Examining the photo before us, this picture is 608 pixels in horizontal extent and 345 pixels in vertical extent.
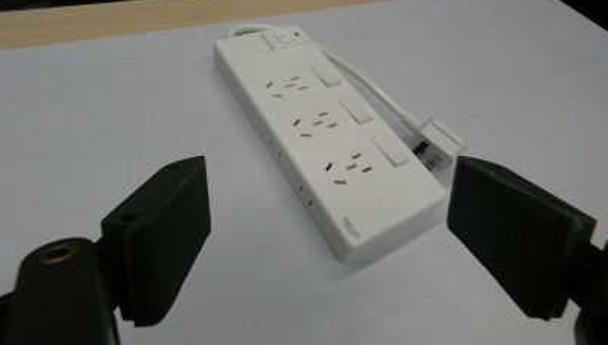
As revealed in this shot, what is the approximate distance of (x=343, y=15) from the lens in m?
0.384

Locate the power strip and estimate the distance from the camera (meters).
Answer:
[325,140], 0.234 meters

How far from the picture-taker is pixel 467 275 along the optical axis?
21.6 cm

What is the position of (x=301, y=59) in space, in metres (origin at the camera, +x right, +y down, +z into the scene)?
(-0.002, -0.099, 0.284)

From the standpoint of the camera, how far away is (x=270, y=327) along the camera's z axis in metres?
0.182

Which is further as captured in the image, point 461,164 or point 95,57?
point 95,57

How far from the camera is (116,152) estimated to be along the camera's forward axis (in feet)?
0.768

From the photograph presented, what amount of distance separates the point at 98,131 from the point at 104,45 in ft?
0.347

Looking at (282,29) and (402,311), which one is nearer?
(402,311)

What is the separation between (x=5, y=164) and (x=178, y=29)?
0.190 m

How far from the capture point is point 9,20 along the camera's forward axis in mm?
331

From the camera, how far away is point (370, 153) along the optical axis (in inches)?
9.12

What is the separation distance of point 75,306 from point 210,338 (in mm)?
143

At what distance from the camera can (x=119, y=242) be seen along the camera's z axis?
0.067 metres

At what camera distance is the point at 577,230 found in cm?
6.6

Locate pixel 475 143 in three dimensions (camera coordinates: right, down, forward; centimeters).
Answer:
(15.4, -2.6, 28.8)

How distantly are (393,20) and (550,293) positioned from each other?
0.389 meters

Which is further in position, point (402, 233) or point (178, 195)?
point (402, 233)
